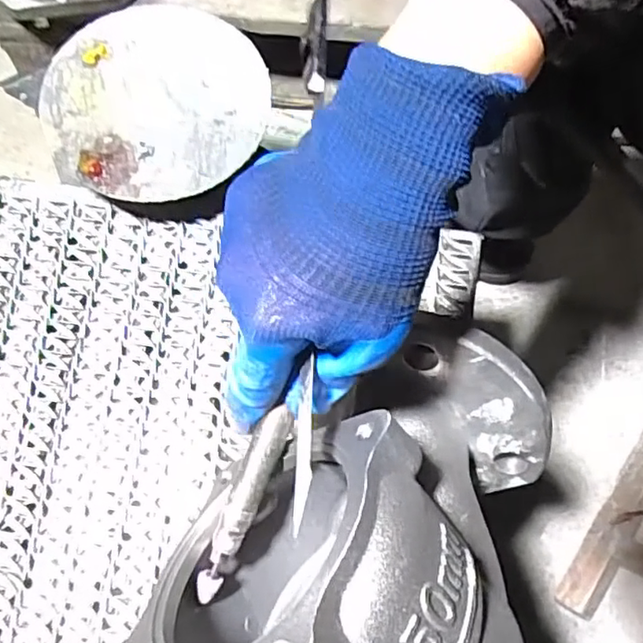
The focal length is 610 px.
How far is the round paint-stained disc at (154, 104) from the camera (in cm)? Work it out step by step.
Edges: (36, 107), (272, 107)
True span: about 17.4 cm
Apparent span = 272 - 36 = 236 px
Distance from the camera = focal length * true span / apparent span = 610 * 17.4 / 236 = 45.0 cm
